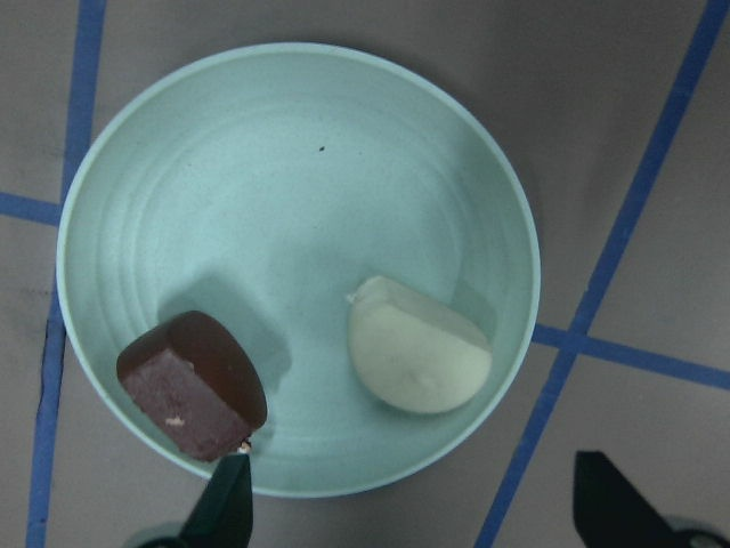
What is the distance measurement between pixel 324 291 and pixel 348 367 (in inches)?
1.60

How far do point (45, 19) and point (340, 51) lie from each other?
0.120m

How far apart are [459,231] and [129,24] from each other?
16.0 cm

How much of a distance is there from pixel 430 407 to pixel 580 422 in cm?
10.1

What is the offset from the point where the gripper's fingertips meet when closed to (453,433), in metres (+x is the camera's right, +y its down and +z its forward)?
(0.027, 0.017, 0.087)

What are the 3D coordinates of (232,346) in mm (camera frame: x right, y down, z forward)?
(-62, 33, 236)

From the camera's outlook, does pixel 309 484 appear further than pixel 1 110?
Yes

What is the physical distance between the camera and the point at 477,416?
0.242 meters

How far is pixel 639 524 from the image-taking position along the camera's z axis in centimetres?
11.0

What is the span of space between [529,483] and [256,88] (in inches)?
9.54

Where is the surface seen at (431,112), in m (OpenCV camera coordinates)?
(0.024, -0.063, 0.206)

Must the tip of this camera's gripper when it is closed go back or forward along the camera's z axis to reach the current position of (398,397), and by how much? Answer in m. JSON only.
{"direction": "forward", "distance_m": 0.062}

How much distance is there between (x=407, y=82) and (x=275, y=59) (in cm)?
5.0

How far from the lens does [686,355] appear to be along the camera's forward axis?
0.265 metres

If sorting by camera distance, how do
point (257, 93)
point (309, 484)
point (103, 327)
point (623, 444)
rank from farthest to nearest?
point (623, 444) > point (309, 484) > point (103, 327) > point (257, 93)

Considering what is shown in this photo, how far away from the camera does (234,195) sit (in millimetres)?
229

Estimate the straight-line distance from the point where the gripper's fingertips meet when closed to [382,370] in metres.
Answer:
0.060

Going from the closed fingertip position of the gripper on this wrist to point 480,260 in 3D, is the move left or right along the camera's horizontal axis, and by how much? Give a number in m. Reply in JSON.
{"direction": "right", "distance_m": 0.038}

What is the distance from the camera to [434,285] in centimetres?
24.6

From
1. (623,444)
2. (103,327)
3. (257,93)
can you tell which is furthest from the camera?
(623,444)

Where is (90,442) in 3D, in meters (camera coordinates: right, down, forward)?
(-0.143, 0.086, 0.269)

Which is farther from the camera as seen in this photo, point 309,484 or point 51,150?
point 309,484

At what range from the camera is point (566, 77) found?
0.725 feet

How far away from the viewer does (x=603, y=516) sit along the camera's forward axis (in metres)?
0.126

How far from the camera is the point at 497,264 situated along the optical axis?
23.4 centimetres

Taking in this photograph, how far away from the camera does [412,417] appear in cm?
26.1
